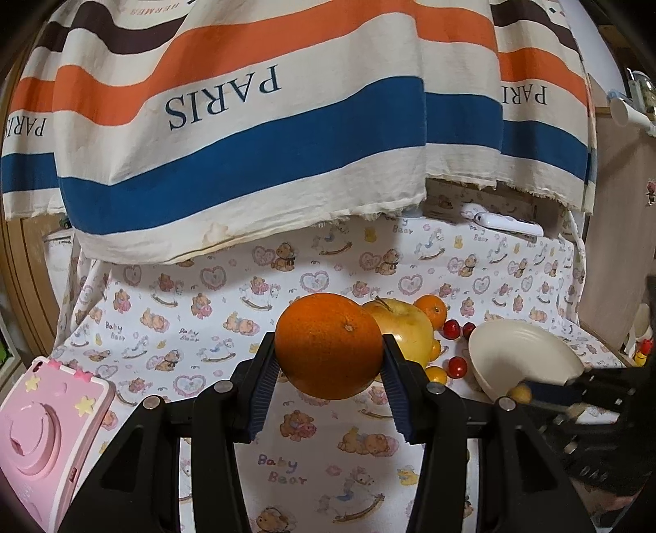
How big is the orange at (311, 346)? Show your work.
Real size: about 4.5 cm
Opposite edges: (274, 346), (382, 346)
Size in pixels = 382 - 274 = 108 px
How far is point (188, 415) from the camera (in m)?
0.063
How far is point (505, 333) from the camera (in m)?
0.283
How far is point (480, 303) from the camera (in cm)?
36.1
